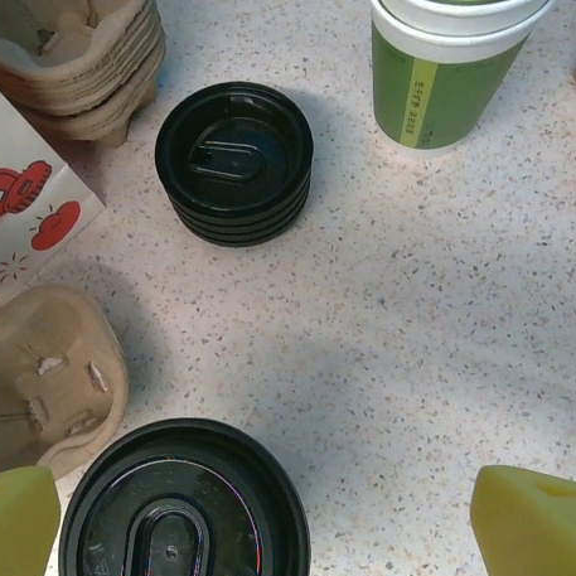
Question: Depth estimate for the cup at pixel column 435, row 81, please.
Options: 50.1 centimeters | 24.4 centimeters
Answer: 24.4 centimeters

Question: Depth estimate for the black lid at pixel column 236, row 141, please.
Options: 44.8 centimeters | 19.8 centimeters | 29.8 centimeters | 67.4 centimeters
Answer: 29.8 centimeters

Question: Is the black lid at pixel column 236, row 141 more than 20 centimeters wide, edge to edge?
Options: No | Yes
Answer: No

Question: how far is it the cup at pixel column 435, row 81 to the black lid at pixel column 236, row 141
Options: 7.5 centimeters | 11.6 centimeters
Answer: 11.6 centimeters

